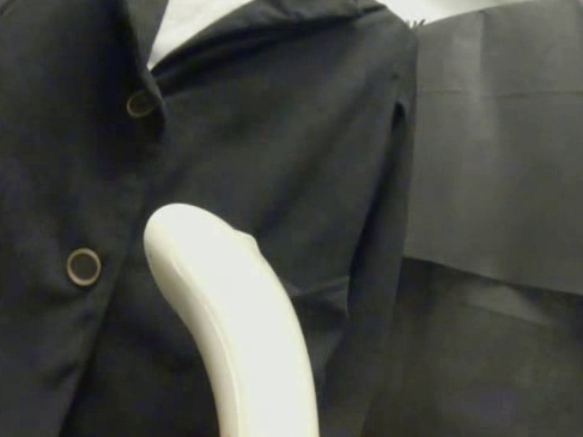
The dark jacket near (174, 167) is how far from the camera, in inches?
8.7 inches
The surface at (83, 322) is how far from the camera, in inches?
7.3 inches
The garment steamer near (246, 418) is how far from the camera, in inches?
3.8 inches
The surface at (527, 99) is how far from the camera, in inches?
20.0 inches
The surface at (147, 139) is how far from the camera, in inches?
8.4 inches
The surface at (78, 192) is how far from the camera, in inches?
7.7 inches
